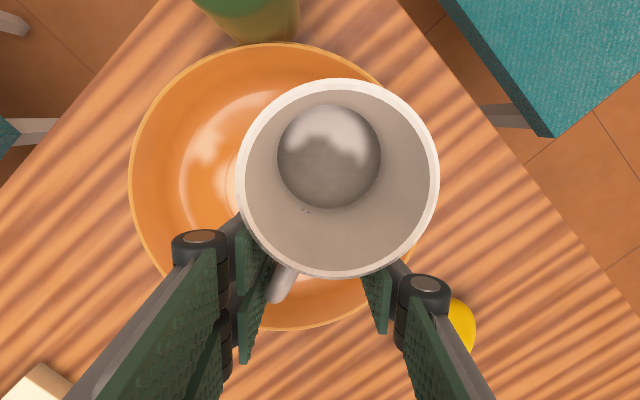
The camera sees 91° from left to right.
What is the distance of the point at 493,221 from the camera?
13.61 inches

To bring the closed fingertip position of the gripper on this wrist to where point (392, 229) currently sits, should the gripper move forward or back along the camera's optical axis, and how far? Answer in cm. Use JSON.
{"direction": "back", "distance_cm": 2.4}

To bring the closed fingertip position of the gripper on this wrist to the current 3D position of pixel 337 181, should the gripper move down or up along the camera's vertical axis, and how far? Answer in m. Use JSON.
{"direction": "up", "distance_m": 0.045}

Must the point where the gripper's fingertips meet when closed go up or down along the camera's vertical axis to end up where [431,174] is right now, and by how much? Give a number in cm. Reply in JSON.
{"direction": "up", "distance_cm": 4.3}

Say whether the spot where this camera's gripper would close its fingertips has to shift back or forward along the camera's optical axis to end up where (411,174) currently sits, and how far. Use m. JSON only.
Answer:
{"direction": "back", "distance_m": 0.024}

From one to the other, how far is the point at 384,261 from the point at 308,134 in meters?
0.11

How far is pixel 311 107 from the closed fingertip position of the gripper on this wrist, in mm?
96

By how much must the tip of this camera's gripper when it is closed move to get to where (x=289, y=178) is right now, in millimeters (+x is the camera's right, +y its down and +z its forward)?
(-18, -47, 42)

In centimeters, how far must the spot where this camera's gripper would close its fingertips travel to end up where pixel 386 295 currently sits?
5.4

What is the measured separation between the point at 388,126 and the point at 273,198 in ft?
0.23

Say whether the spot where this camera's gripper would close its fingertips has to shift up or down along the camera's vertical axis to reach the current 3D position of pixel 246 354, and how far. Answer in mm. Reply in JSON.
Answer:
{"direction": "down", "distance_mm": 34}

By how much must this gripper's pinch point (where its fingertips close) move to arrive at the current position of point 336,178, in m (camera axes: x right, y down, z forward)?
(0.014, -0.047, 0.043)

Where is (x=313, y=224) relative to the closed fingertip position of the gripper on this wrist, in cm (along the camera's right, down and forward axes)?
(-0.1, -1.8, 1.3)

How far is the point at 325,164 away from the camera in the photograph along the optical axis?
0.699ft

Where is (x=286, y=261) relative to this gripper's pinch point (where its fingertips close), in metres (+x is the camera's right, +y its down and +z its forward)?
(-0.011, -0.007, -0.040)

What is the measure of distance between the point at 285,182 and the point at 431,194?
0.11m

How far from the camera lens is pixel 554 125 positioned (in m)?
0.57

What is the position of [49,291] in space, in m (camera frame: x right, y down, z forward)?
(-0.311, 0.105, 0.362)

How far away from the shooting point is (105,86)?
0.31 m

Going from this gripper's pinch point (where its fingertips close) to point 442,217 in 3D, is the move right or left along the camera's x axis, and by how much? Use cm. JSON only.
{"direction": "right", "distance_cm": 13.7}
